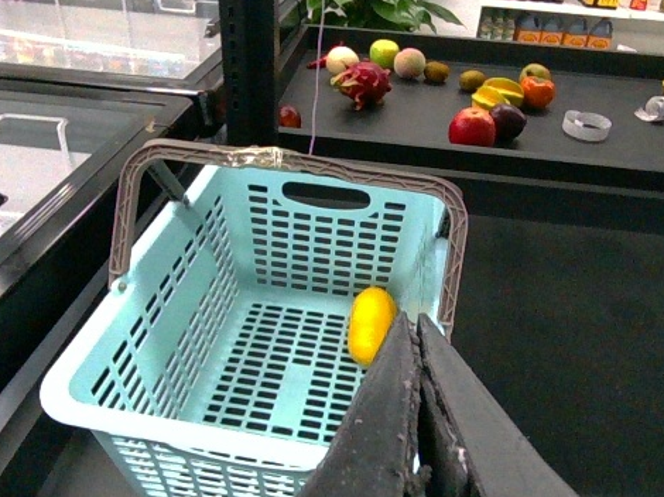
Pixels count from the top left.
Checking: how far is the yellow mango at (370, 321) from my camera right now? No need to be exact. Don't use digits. sixty-six centimetres
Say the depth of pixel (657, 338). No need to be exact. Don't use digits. seventy-four centimetres
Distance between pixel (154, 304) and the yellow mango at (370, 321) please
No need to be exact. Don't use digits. twenty-five centimetres
